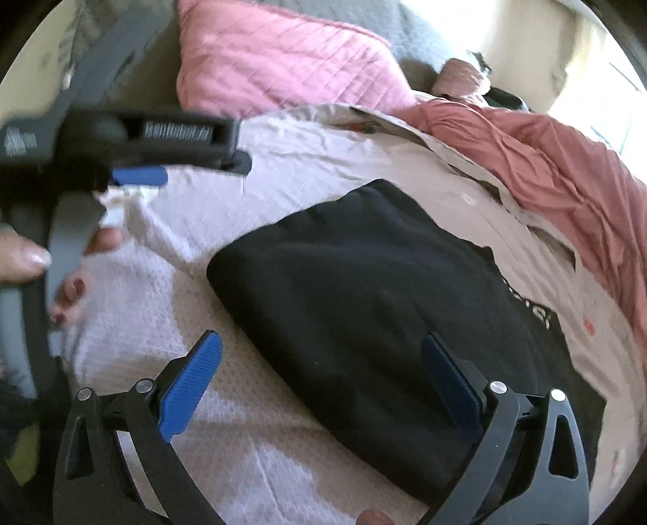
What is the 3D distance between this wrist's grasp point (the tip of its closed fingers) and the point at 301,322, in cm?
1.3

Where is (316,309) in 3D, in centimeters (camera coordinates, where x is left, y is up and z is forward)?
(0.3, -2.4, 13.5)

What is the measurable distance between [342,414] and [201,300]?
10.8 cm

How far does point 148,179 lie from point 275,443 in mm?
217

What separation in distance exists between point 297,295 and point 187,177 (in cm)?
19.7

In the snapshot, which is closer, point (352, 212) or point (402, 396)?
point (402, 396)

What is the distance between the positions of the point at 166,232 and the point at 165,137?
0.370 feet

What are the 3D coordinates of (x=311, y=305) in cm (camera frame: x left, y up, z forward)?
(0.6, -2.2, 13.6)

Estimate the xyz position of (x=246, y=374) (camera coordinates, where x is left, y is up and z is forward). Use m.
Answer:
(0.041, -0.060, 0.122)

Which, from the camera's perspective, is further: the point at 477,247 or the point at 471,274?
the point at 477,247

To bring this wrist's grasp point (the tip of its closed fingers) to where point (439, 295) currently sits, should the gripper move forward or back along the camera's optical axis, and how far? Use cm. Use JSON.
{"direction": "forward", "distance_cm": 3.1}

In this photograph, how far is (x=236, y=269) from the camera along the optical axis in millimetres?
140

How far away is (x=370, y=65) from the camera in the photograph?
505mm

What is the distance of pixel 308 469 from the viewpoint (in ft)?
0.302

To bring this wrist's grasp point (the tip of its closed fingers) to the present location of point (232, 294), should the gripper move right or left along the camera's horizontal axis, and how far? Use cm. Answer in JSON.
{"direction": "left", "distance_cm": 5.2}

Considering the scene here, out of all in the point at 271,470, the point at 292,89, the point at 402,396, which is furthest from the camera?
the point at 292,89

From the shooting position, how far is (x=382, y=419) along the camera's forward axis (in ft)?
0.352

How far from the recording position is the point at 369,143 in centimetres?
40.1

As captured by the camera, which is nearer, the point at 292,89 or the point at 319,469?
the point at 319,469

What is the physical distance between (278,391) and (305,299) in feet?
0.177

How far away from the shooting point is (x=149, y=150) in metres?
0.072

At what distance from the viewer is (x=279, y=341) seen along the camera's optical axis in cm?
12.0

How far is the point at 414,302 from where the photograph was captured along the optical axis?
0.147m

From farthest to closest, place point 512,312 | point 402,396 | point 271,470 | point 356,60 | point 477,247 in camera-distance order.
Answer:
1. point 356,60
2. point 477,247
3. point 512,312
4. point 402,396
5. point 271,470

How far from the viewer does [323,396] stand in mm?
109

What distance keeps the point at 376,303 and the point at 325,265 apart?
0.126 ft

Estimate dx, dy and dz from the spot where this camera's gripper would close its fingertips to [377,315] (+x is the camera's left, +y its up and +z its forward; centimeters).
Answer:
(-3.0, 0.8, 0.6)
